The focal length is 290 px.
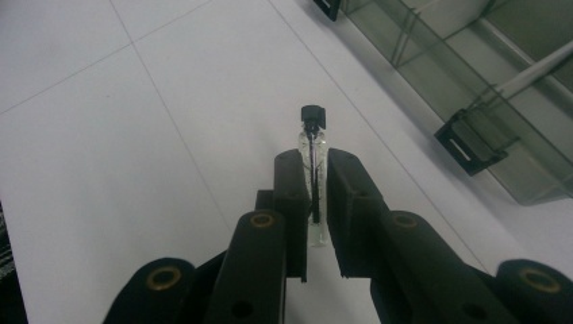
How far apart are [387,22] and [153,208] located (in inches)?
6.09

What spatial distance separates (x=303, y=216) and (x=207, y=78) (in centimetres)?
13.3

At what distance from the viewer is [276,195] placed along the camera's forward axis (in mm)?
77

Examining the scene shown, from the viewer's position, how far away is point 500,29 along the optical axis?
0.165 metres

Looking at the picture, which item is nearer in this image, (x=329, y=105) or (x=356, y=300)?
(x=356, y=300)

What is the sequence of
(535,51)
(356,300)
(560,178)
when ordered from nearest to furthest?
(560,178)
(356,300)
(535,51)

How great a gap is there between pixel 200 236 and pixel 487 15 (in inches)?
7.92

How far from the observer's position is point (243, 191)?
15.5 cm

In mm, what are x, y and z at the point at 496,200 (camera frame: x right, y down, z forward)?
(102, 19, 141)

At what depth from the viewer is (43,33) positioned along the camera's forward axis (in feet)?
0.669

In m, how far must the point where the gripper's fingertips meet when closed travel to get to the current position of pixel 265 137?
0.058

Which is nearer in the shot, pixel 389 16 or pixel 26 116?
pixel 389 16

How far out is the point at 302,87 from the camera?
17.1 centimetres

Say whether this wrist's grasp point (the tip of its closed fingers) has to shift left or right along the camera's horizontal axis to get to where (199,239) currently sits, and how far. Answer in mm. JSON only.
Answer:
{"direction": "left", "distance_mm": 53}

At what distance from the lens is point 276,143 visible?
16.2cm

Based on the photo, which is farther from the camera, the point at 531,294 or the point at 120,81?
the point at 120,81

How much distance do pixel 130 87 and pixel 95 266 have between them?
10.6cm

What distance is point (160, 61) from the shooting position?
0.187m

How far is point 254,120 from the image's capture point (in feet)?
0.548

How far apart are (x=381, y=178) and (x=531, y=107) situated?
8.7cm

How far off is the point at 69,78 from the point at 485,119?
0.773ft

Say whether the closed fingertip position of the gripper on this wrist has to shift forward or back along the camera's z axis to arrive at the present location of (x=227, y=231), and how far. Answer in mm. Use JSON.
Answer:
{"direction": "forward", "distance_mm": 36}

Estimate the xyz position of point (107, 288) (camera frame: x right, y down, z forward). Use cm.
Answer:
(-8.9, 6.3, 14.6)

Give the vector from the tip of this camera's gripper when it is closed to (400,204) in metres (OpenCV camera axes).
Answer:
(0.048, 0.015, 0.032)

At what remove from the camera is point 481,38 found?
0.167 m

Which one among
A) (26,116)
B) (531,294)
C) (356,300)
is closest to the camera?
(531,294)

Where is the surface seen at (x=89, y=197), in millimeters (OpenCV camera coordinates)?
(-109, 20, 162)
